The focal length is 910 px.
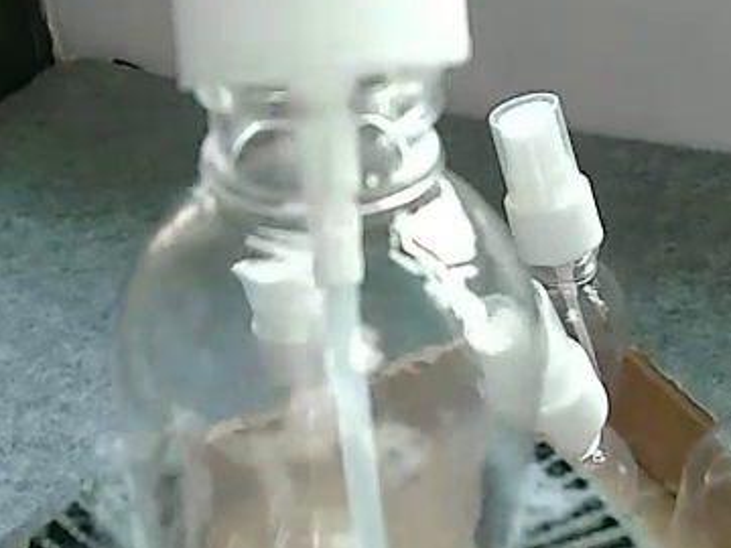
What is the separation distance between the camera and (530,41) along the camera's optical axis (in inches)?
19.09

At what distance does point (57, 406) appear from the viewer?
378 millimetres

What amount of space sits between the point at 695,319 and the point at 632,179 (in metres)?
0.096

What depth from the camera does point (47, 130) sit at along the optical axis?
1.834 feet

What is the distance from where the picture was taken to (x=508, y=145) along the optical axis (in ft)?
0.797

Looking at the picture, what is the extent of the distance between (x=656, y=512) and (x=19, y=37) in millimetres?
500

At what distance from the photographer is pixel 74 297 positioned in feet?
1.419

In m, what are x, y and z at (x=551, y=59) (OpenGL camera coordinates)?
(0.094, 0.109, -0.487)

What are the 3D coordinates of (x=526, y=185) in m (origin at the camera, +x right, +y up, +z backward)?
(0.042, 0.023, -0.246)

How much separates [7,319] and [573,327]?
279 mm

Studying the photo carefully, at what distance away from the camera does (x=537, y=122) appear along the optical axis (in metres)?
0.240

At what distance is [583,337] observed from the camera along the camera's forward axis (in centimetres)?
27.1

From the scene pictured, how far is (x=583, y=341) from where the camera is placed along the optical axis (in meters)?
0.272

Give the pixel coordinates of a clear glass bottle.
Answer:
[309,402]

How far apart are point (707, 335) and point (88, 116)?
382mm
